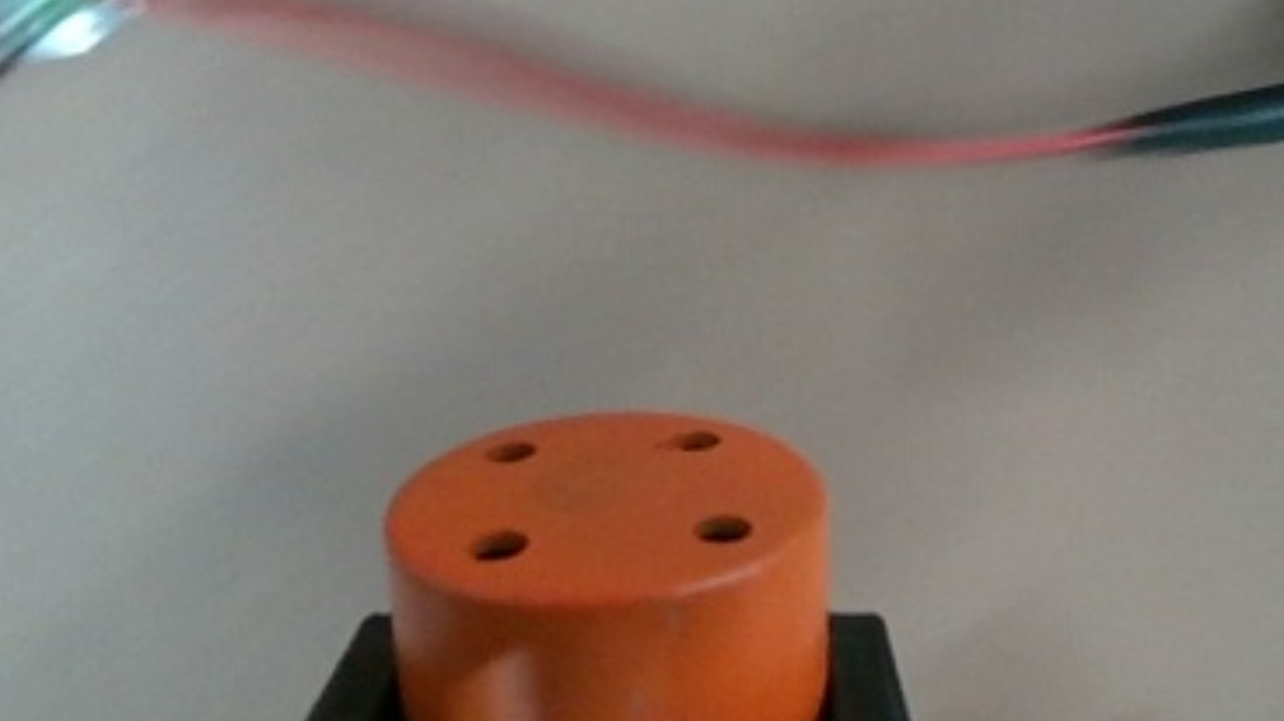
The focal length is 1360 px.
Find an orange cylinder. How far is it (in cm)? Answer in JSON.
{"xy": [610, 596], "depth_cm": 11.6}
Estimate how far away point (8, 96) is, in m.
0.257
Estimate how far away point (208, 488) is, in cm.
28.2
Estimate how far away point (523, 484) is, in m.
0.140
